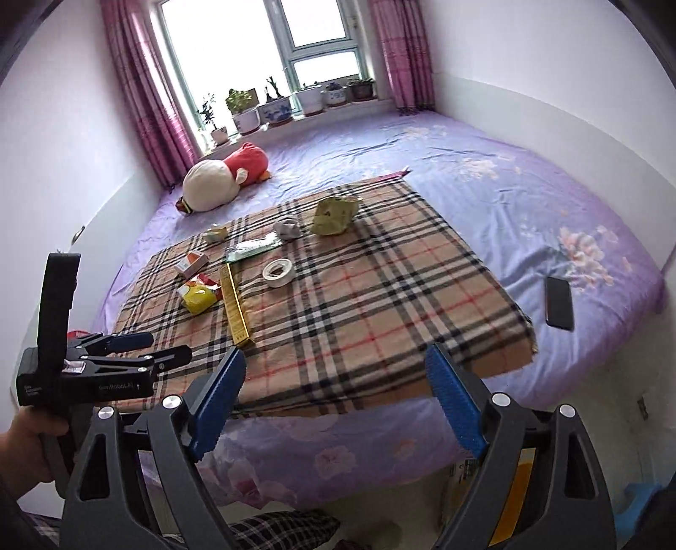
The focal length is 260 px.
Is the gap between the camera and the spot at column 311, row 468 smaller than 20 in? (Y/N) Y
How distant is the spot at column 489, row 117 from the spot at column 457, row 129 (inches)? Approximately 9.3 in
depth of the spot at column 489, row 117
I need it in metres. Approximately 1.059 m
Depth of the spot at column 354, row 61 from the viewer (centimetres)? Approximately 149.1 cm
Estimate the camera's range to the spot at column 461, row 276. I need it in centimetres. Approximately 25.1 cm
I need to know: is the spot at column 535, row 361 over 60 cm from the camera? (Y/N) N
